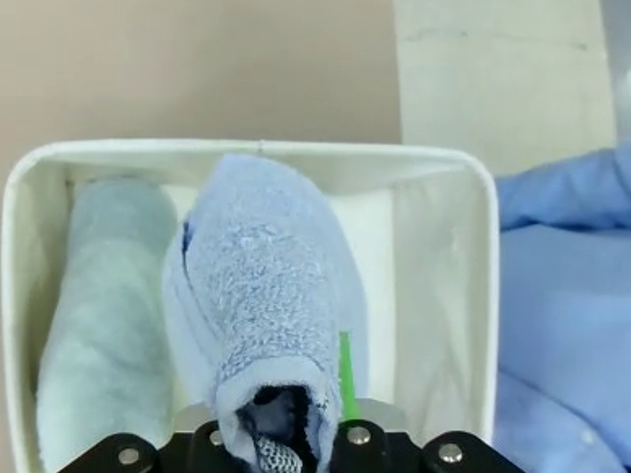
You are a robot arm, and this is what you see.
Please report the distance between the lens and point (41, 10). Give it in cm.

Approximately 41 centimetres.

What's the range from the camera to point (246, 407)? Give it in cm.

Approximately 10 centimetres.

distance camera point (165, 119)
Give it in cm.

Approximately 44 centimetres.

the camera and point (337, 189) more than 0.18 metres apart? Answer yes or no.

Yes.

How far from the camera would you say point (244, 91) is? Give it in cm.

Approximately 45 centimetres.

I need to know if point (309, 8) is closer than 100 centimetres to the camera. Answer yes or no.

Yes.

